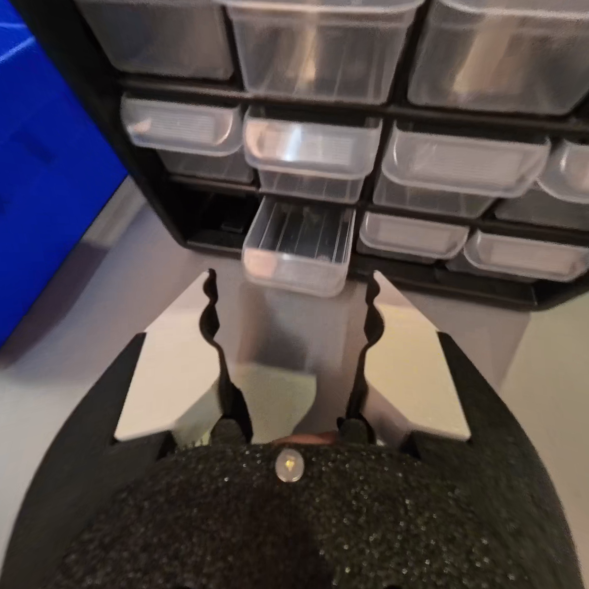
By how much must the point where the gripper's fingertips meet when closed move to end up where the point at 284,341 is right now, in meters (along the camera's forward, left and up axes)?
(0.015, 0.006, -0.047)

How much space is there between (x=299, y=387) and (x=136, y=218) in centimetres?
20.3

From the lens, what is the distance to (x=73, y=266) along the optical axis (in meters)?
0.20

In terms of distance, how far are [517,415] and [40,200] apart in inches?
13.25

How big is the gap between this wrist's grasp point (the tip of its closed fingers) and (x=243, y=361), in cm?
6.8

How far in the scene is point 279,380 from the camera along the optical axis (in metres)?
0.16

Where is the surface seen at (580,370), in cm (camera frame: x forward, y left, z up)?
(15.5, -17.9, -4.7)

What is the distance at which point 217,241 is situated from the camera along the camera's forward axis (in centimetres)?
18.4

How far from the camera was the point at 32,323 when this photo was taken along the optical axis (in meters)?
0.18

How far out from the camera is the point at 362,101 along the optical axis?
9.1cm

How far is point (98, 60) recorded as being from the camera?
0.10 metres

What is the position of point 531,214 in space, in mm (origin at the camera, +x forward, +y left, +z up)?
(119, -114, 39)

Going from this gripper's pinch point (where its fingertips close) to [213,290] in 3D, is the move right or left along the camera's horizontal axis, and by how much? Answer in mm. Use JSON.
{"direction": "left", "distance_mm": 38}

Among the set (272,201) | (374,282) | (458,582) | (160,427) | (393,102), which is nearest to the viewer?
(458,582)

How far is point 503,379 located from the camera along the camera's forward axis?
0.15m

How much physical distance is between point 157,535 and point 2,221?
8.34 inches

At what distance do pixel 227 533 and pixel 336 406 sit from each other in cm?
11.7

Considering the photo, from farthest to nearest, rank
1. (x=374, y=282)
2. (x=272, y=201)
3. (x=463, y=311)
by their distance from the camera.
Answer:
(x=463, y=311) > (x=272, y=201) > (x=374, y=282)

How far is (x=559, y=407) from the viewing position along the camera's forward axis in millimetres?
146

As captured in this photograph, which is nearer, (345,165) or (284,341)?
(345,165)

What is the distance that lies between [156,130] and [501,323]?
0.23m

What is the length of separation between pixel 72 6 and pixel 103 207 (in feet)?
0.57

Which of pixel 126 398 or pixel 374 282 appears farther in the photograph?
pixel 374 282

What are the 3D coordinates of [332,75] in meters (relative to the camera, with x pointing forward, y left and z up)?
(0.085, -0.013, 0.076)

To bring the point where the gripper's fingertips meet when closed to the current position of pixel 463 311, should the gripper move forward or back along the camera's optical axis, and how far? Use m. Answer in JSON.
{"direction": "forward", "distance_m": 0.022}

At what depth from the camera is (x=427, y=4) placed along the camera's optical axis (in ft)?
0.23

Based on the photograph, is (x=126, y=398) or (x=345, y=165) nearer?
(x=126, y=398)
